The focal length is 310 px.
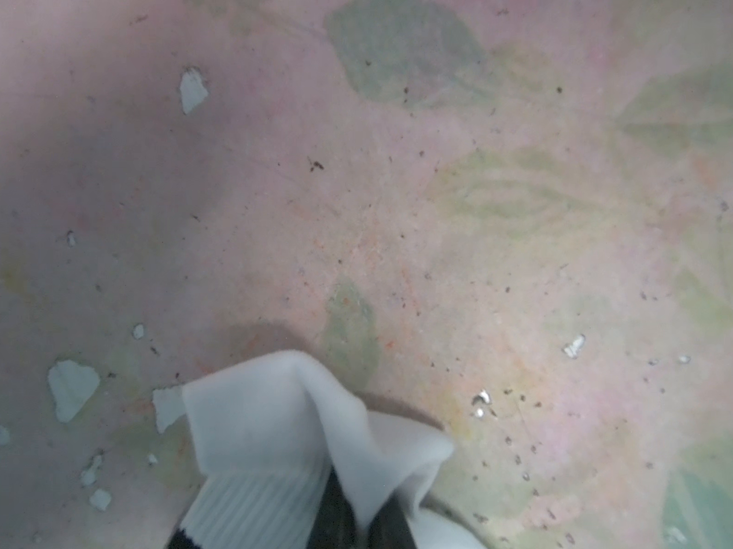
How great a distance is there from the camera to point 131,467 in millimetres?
94

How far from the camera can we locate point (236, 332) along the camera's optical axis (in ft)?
0.307

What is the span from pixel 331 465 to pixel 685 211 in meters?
0.122

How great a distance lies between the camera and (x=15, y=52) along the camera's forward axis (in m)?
0.093

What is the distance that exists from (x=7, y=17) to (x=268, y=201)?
0.094 meters

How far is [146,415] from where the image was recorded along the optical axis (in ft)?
0.309

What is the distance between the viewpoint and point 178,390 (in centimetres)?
9.4

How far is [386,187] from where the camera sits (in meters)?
0.093

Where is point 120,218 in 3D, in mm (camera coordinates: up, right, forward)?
(16, -77, 94)

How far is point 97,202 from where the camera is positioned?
93 millimetres

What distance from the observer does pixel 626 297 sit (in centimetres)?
9.4

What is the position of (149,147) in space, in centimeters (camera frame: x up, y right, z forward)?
(3.6, -6.6, 9.3)

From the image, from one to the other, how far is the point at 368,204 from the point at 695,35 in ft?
0.319

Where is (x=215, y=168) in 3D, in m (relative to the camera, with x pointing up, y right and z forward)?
(0.030, -0.046, 0.093)

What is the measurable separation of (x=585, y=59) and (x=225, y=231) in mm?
112

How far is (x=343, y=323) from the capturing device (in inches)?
3.69

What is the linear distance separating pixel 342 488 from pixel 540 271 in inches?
3.12

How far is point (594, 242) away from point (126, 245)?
0.141 meters
